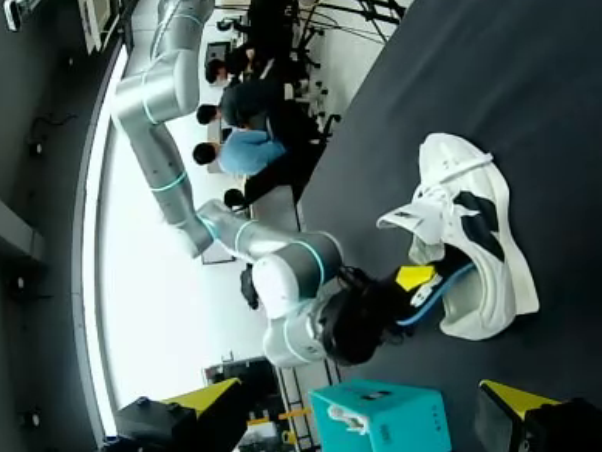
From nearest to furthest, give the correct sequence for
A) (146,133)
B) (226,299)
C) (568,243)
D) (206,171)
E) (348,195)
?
(568,243)
(146,133)
(348,195)
(226,299)
(206,171)

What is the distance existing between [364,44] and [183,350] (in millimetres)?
3211

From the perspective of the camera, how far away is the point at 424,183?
39.7cm

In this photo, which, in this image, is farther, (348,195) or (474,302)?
(348,195)

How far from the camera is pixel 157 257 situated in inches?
129.00

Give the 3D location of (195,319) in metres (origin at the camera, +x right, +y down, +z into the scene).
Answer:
(-1.111, 0.923, 3.157)

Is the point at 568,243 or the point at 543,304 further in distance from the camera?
the point at 543,304

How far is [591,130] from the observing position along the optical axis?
22.5 centimetres

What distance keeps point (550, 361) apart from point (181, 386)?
10.976 ft

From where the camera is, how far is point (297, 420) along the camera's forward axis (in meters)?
3.03

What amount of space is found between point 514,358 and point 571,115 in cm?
31.9

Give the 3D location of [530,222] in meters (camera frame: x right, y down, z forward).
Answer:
(0.268, -0.011, 0.319)

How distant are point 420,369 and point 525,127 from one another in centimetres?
47.7

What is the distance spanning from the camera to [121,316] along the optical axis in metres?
2.98

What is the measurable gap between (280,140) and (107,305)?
244.3 centimetres

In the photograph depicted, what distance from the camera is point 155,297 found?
313.6 centimetres

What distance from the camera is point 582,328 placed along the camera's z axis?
0.24 m

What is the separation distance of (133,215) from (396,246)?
3.46m

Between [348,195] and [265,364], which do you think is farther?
[265,364]

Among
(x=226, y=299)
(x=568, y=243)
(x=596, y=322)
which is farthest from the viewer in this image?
(x=226, y=299)

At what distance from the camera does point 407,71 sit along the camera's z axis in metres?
0.54

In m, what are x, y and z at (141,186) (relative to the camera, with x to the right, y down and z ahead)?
(-1.877, -0.494, 3.497)

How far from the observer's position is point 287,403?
261.5 centimetres
